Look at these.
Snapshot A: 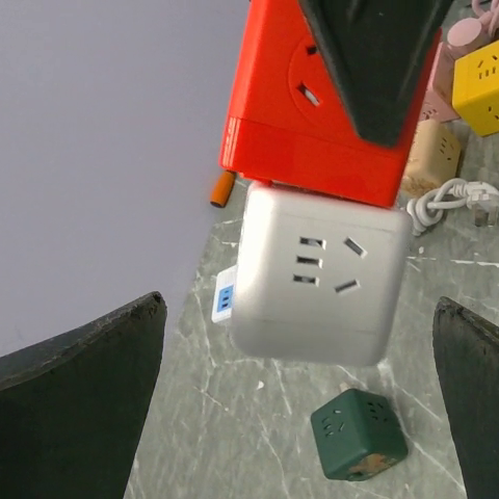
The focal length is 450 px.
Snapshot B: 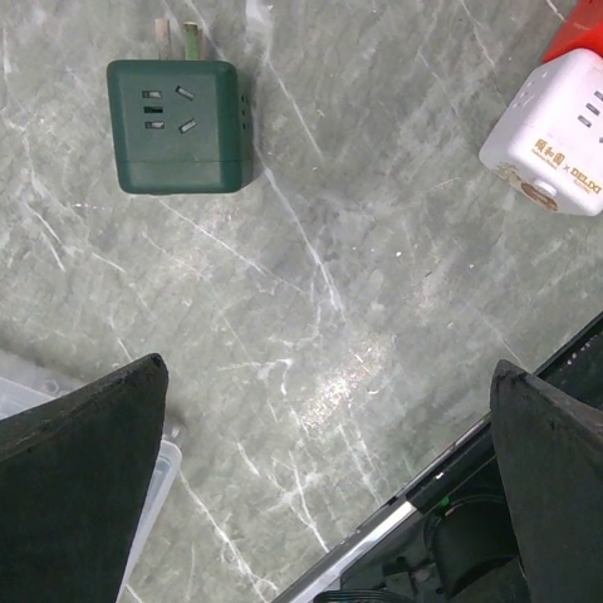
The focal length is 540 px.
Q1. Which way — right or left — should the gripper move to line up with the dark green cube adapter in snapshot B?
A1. left

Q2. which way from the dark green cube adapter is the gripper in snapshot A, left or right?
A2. left

